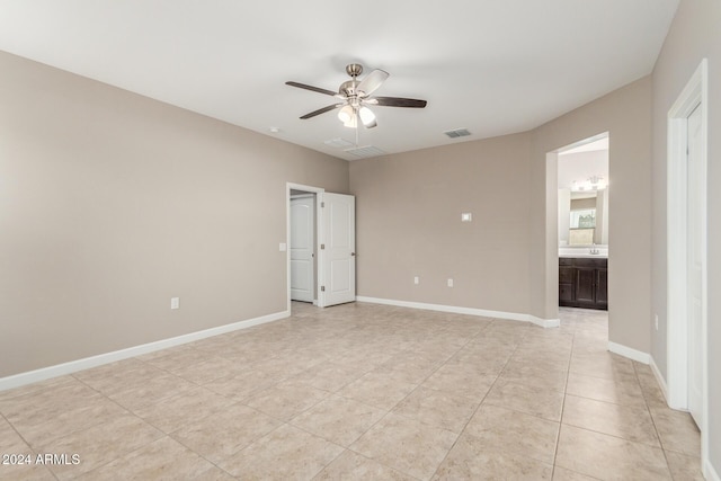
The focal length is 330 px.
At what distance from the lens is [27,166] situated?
113 inches

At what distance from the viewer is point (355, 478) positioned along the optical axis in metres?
1.71

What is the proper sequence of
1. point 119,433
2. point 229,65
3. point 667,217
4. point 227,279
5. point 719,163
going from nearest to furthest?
point 719,163
point 119,433
point 667,217
point 229,65
point 227,279

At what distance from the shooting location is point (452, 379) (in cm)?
293

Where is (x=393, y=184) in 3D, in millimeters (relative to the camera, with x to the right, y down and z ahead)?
(615, -1042, 6148)

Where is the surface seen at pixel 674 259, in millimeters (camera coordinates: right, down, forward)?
(2297, 140, 2434)

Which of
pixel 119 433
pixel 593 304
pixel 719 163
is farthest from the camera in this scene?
pixel 593 304

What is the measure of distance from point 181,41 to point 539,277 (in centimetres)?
486

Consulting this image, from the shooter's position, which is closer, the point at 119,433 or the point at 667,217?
the point at 119,433

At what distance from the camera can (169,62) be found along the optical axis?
9.62 ft

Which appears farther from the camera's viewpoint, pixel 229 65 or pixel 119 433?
pixel 229 65

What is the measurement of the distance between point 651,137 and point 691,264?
1.44m

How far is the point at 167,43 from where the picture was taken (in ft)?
8.65

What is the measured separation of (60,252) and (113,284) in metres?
0.53

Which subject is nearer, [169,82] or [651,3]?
[651,3]

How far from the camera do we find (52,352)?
298 cm

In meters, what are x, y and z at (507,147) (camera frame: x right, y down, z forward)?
(2.22, -1.41, 5.01)

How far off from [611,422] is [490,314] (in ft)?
9.78

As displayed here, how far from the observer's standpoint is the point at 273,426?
2.20 m

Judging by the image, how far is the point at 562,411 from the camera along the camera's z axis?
93.4 inches

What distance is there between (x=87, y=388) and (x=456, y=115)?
4727 mm

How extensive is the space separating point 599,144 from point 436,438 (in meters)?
5.67

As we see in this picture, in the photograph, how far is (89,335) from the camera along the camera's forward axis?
3215 mm
